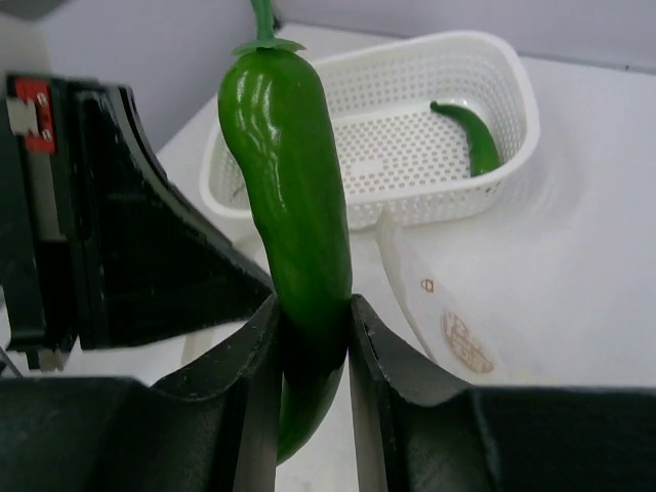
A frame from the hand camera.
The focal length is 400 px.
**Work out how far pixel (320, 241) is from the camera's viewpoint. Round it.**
About 12 centimeters from the camera.

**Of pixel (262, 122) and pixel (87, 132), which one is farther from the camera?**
I'd go with pixel (87, 132).

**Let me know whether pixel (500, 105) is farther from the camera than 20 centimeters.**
yes

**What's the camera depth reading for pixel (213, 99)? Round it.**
Maybe 69 centimeters.

